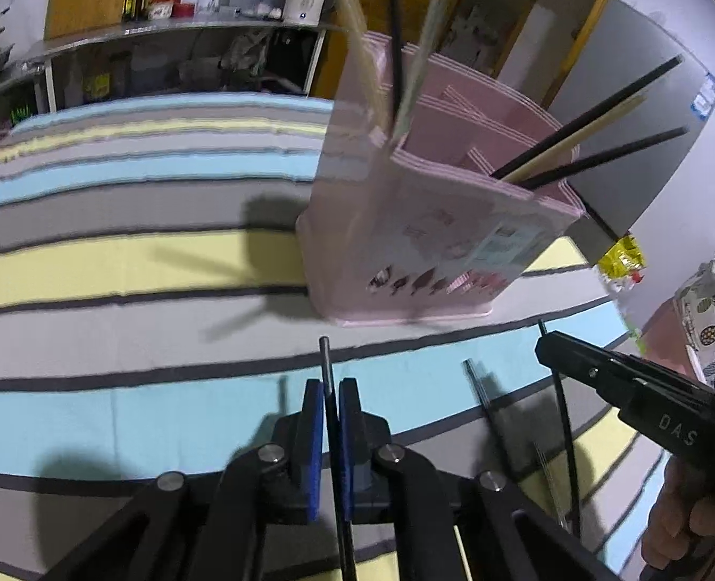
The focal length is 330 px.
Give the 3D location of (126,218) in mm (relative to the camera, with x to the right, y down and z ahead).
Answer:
(-157, -52, 180)

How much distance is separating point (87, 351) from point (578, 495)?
1.082ft

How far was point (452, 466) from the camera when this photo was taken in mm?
157

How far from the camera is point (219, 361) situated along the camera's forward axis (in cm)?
15.0

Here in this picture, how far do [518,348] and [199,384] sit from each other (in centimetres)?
21.8

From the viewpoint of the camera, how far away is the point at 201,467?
0.385ft

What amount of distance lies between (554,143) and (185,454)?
22.5 cm

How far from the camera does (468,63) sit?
10.088 ft

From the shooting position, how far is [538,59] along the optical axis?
193.0cm

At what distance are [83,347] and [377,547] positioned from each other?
0.180 m

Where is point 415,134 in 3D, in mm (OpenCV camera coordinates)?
(30, -77, 147)

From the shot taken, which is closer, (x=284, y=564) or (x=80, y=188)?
(x=284, y=564)

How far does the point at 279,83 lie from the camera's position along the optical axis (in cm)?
129.0

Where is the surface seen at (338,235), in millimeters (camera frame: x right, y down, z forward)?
(-10, -29, 171)

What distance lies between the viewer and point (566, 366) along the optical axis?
0.480 ft

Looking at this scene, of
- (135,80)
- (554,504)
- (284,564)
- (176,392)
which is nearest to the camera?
(284,564)

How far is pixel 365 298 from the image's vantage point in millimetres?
186

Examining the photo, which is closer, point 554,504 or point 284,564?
point 284,564

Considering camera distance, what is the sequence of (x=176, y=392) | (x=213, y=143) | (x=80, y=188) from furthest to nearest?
(x=213, y=143), (x=80, y=188), (x=176, y=392)

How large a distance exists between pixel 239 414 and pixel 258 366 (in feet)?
0.089

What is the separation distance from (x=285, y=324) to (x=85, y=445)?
126 millimetres

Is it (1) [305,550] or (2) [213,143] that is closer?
(1) [305,550]

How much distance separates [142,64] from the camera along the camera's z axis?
2.793ft
